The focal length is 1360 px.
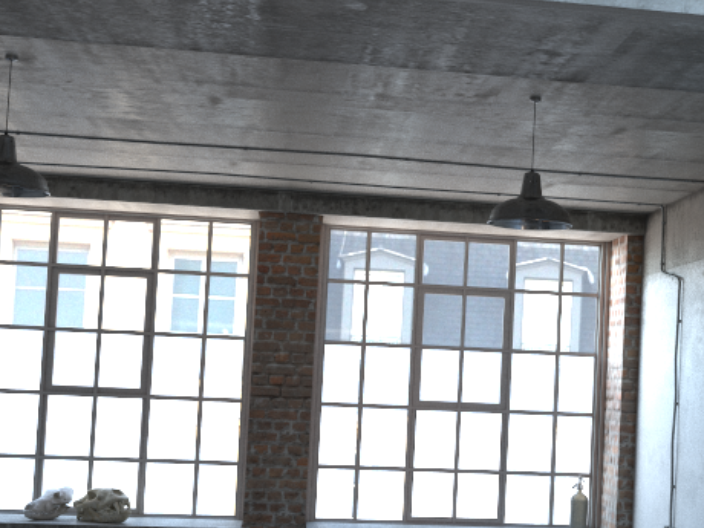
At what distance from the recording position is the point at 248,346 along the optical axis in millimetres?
13221

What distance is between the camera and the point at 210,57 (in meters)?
7.52

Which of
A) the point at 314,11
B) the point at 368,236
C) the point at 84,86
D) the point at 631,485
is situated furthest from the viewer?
the point at 368,236

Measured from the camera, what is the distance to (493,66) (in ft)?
17.3

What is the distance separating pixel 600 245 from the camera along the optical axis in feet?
44.2

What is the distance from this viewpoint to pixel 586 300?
13455 millimetres

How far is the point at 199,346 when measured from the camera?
1327 centimetres

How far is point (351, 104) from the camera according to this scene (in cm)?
852

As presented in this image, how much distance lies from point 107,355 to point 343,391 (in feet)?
7.36

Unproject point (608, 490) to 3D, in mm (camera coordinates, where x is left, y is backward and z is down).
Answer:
(-2473, -12911, 2195)

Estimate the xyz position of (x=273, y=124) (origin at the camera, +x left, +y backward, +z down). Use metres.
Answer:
(0.52, -9.36, -0.94)

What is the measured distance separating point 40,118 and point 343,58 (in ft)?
16.0

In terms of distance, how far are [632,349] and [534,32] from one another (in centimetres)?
833

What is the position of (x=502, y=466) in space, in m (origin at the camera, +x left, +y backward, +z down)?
(-1.48, -13.26, 1.99)

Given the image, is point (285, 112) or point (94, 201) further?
point (94, 201)

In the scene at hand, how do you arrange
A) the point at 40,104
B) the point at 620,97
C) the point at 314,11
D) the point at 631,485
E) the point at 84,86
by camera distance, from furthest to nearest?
1. the point at 631,485
2. the point at 40,104
3. the point at 84,86
4. the point at 620,97
5. the point at 314,11

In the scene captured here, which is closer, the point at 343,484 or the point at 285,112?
the point at 285,112

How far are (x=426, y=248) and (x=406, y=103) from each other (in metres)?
5.17

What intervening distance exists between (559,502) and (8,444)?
17.3 ft

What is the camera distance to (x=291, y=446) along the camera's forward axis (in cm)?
1245

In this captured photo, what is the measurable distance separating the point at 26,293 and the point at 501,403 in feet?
15.2

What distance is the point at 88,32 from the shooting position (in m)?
5.21

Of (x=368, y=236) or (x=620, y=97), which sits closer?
(x=620, y=97)
